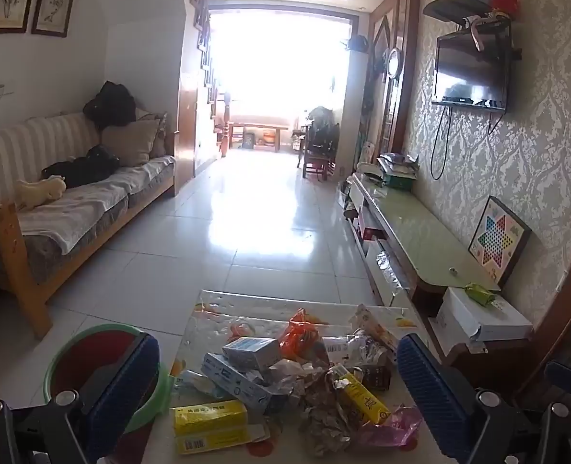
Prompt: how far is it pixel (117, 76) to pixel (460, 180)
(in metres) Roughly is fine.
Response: 2.9m

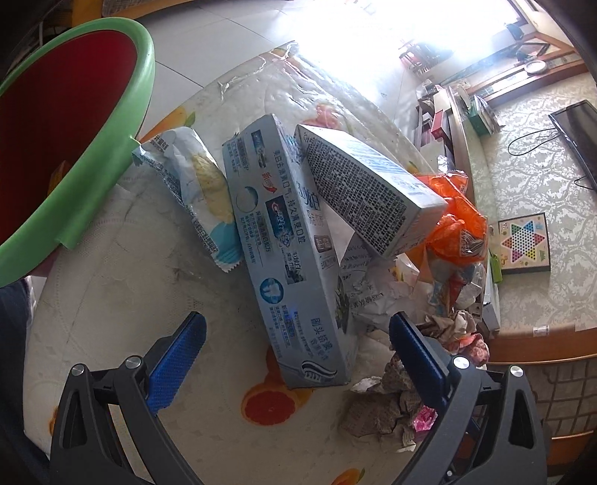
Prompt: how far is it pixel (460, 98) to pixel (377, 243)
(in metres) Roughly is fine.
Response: 2.0m

